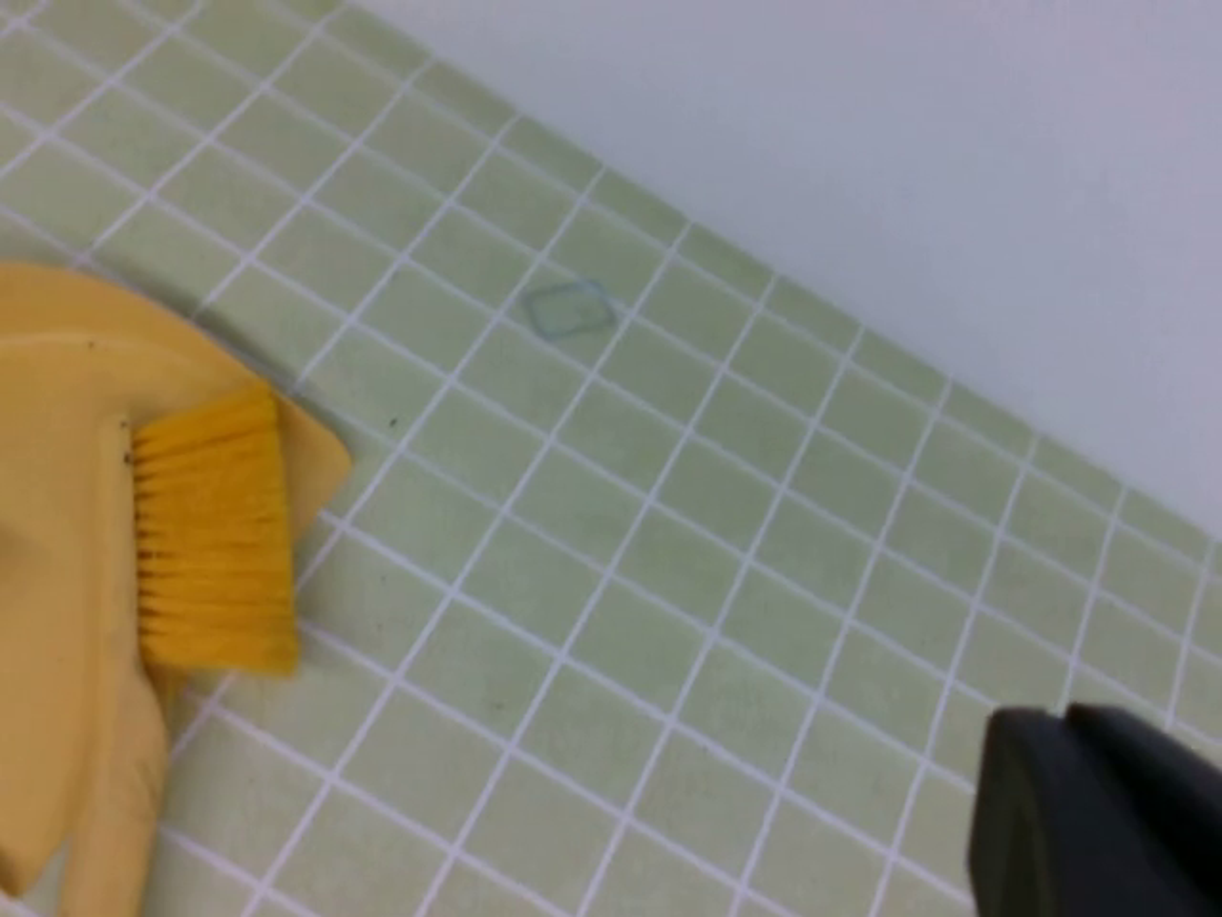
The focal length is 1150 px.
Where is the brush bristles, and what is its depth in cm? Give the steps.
Location: (216, 554)
Endpoints: (208, 401), (219, 669)
Size in the image = sqrt((219 - 208)^2 + (669 - 401)^2) = 268 px
Actual size: about 10.6 cm
Depth = focal length * actual size / size in the image = 1150 * 10.6 / 268 = 45.5 cm
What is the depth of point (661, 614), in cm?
47.0
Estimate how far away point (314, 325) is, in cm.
48.2
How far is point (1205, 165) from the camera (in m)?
0.43
